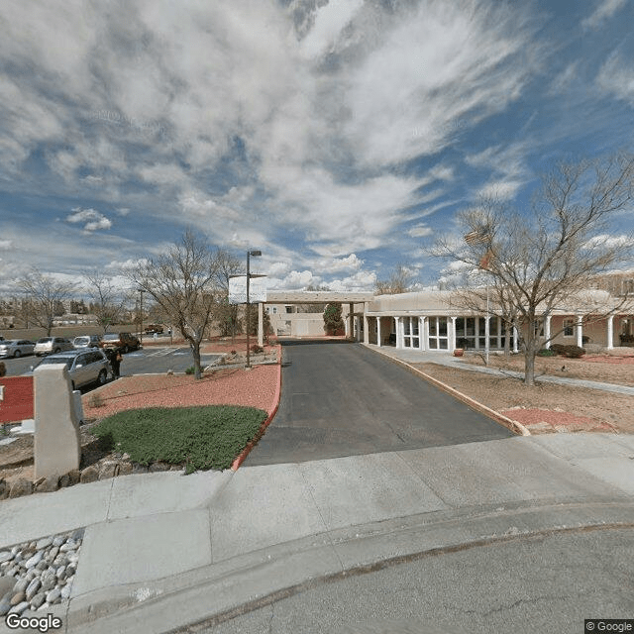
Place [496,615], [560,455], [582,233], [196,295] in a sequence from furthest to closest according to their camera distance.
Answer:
[196,295], [582,233], [560,455], [496,615]

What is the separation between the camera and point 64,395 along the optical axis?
548cm

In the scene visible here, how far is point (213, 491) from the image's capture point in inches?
204

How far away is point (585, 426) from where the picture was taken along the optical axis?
7.81 m

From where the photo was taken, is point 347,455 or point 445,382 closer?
point 347,455

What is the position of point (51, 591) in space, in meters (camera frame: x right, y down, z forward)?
(-2.88, 2.97, 3.51)

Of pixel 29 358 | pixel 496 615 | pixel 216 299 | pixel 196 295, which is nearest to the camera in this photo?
pixel 496 615

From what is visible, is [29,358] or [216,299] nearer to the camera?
[29,358]

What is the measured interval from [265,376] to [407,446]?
27.9 ft

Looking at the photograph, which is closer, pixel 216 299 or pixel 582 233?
pixel 582 233

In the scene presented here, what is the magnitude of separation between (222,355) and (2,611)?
74.8 feet

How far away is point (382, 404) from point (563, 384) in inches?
334

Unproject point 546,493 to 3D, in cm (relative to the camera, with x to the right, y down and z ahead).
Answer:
(368, 284, 520)

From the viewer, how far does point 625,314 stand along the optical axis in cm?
2348

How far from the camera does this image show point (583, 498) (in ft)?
16.7

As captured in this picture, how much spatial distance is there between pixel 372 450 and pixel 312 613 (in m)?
3.73

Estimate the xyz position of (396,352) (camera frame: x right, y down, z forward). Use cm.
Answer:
(584, 258, 2377)

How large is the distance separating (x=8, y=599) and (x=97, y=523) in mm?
1067

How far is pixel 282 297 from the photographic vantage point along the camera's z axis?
27703 millimetres

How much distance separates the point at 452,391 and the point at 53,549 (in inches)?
419

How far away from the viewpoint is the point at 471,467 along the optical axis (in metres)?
6.04

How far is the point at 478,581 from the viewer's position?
3.53m

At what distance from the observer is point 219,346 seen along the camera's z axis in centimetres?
3281
